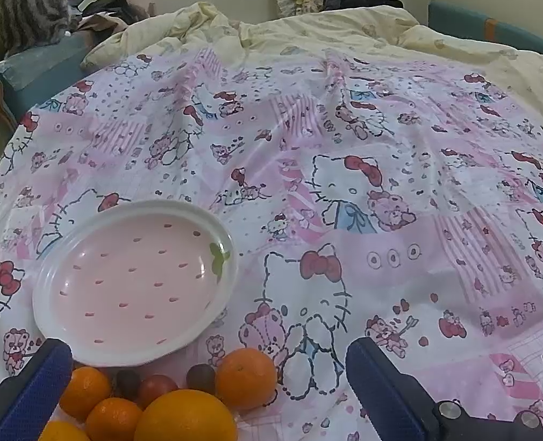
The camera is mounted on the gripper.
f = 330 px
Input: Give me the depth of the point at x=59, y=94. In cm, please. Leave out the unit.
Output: 50.9
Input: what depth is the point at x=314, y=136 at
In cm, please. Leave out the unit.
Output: 47.7
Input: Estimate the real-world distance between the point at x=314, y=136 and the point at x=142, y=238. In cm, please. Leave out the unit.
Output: 28.3
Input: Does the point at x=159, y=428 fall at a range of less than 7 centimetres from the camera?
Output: no
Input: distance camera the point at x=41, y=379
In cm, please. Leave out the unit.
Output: 7.1
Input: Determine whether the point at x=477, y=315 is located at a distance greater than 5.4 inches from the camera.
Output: yes
